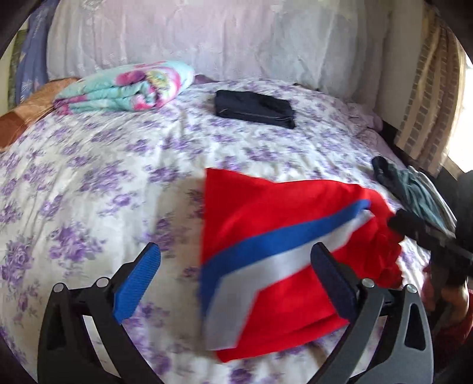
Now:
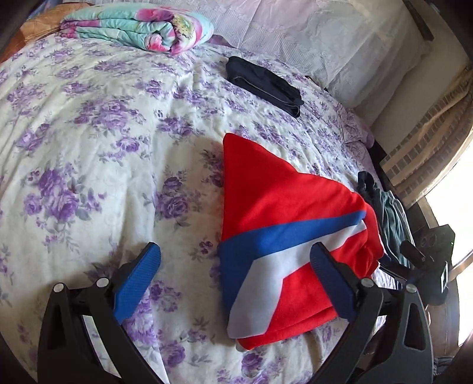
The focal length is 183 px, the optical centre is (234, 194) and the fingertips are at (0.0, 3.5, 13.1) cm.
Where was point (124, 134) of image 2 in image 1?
[116, 193]
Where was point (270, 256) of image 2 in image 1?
[241, 271]
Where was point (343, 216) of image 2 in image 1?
[338, 212]
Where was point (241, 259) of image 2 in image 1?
[215, 277]
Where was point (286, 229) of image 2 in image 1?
[260, 241]
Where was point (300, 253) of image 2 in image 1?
[283, 262]
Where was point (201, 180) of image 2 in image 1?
[186, 216]
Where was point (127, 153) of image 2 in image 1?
[121, 207]
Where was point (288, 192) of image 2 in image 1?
[259, 206]
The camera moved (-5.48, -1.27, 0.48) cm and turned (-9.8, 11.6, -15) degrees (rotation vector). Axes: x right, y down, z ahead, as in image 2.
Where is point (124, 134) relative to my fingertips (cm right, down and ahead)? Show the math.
Same point in image 1: (116, 193)
Lens distortion: too large to triangulate
Depth by eye ~ 12.9 cm
Right of the camera ~ -9.5 cm
Down from the camera ~ -5.1 cm
From the fingertips = (right, down, depth) - fingertips = (-9.5, -5.1, 12.9) - (0.0, 3.5, 13.1) = (-9.5, -8.6, -0.2) cm
Between the fingers? no
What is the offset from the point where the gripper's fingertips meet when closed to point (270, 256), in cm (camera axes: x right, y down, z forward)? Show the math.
Same point in image 1: (241, 271)
Lens distortion: small
Corrected for the turn = (241, 271) rotated by (9.8, -11.6, 15) degrees = (189, 232)
Shift in x = 189 - 270 = -81 px
Pixels from centre = 189 - 234 = -45 px
Depth = (focal length * move right - pixels from centre * move ahead) / shift = (183 * (-5.48) - (-45) * 0.48) / (-81) = (-1002.84 - (-21.6)) / (-81) = -981.24 / (-81) = 12.1 cm
Right of the camera ~ 2.5 cm
Down from the camera ~ 4.4 cm
From the fingertips = (right, down, depth) - fingertips = (2.5, 4.4, 12.1) - (0.0, 3.5, 13.1) = (2.5, 0.9, -1.0) cm
Between the fingers? maybe
